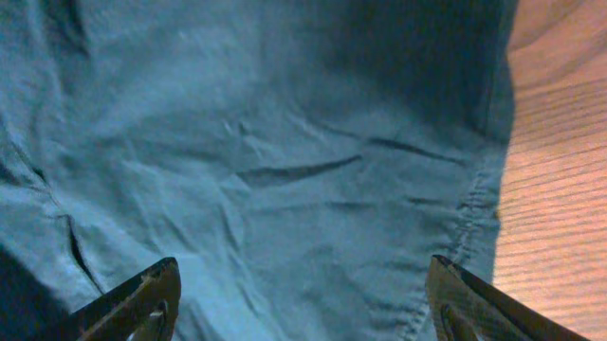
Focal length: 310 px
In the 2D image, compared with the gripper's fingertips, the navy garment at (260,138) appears higher.
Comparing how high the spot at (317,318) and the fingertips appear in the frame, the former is lower.
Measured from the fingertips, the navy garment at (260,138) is 10.5 centimeters away.
